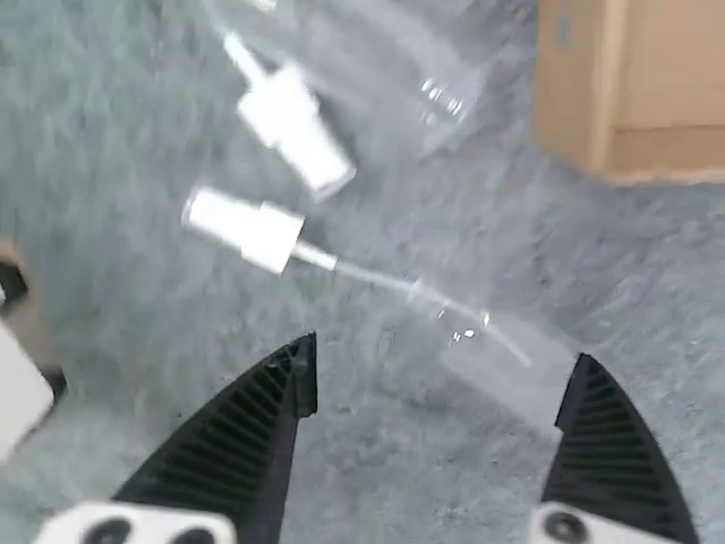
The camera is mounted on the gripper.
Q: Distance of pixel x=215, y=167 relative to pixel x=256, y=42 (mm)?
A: 47 millimeters
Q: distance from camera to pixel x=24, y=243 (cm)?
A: 19.9 centimeters
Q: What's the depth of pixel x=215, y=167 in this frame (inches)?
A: 7.7 inches
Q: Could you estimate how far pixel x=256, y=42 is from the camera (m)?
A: 0.181 meters
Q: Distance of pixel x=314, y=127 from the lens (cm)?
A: 17.8 centimeters
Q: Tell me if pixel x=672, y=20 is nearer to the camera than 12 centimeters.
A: nope
